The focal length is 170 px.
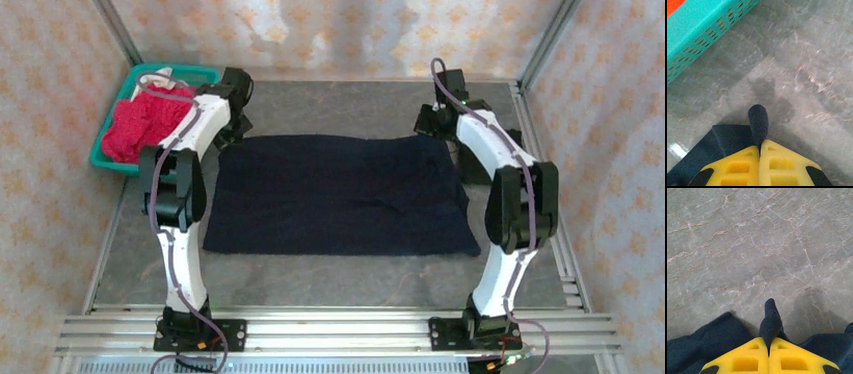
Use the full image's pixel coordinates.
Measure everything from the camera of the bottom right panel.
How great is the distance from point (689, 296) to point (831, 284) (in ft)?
0.628

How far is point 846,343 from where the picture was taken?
164 millimetres

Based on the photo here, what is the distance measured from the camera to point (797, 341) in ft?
0.643

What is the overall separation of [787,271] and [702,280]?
11.9 centimetres

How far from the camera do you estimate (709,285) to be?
0.777ft

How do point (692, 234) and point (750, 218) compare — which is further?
point (692, 234)

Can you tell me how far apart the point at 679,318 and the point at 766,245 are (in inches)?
6.28

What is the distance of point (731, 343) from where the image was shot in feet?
0.687

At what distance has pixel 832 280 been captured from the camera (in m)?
0.192

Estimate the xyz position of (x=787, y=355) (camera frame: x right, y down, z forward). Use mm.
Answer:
(12, 31, 70)

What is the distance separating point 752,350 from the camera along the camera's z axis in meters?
0.076

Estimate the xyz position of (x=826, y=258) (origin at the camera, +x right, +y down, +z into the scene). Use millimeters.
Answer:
(79, -27, 197)

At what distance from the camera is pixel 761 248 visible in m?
0.221

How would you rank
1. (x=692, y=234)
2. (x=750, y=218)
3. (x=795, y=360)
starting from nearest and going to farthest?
1. (x=795, y=360)
2. (x=750, y=218)
3. (x=692, y=234)

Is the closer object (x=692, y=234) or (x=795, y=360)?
(x=795, y=360)

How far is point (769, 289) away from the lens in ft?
0.697

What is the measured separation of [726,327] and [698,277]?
0.083 meters

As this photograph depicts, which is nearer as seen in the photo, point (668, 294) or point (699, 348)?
point (699, 348)

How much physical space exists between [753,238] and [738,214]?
0.042m

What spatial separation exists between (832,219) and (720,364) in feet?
0.654

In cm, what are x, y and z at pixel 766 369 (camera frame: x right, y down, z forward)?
(0.2, 3.2, 6.1)

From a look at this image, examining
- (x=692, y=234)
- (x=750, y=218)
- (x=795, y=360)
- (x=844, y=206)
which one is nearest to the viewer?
(x=795, y=360)

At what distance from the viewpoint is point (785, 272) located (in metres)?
0.209
